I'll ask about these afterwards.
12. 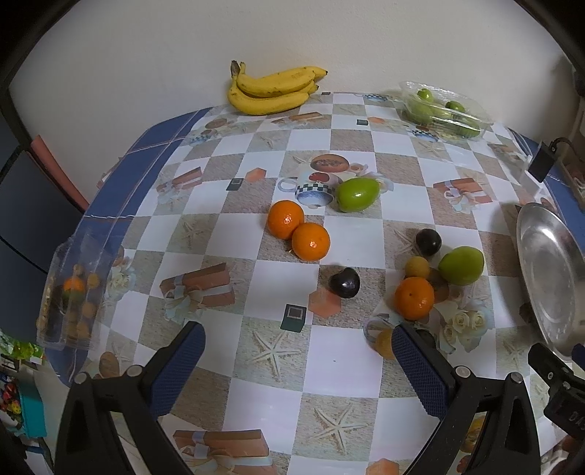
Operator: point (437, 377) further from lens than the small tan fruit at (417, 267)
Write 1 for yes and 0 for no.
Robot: 0
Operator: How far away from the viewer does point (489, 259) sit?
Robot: That's 19.0 cm.
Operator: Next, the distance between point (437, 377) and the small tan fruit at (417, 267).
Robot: Around 14.0 cm.
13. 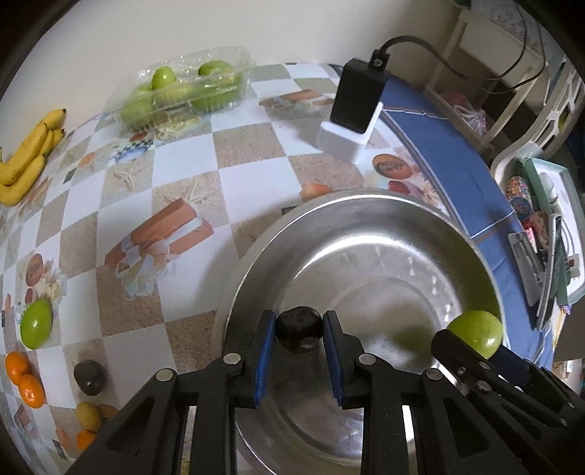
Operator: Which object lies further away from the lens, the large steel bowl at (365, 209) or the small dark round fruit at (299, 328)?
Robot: That would be the large steel bowl.
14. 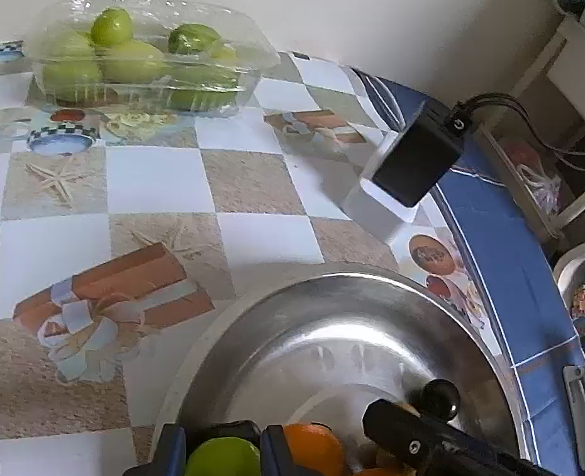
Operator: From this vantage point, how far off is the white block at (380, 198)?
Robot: 27.0 cm, roughly.
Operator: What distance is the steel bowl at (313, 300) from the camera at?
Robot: Around 20.0 cm.
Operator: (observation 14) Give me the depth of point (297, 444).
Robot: Somewhere near 14.3 cm.
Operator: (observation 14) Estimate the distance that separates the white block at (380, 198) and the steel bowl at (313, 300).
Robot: roughly 10.6 cm
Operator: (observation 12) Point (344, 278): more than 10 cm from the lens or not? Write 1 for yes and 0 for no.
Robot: 1
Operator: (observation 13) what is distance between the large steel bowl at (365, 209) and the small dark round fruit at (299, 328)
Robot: Roughly 10.1 cm in a straight line.
